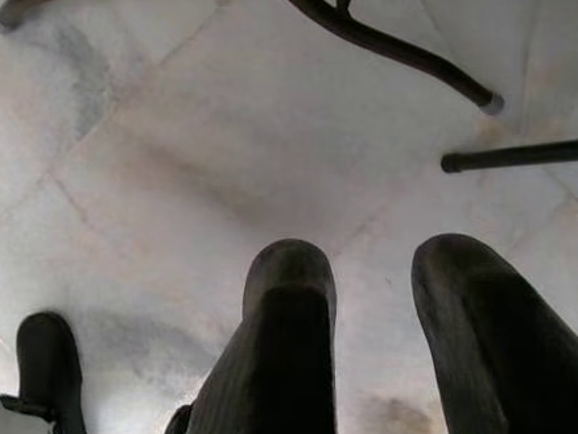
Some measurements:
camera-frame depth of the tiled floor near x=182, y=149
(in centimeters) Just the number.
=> 67.0
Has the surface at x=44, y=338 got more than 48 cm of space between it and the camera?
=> Yes
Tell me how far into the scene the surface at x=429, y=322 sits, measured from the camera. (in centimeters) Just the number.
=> 9.3
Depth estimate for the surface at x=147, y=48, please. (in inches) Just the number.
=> 26.9
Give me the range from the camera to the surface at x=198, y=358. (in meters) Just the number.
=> 0.647
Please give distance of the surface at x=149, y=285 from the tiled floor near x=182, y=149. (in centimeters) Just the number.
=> 17.4
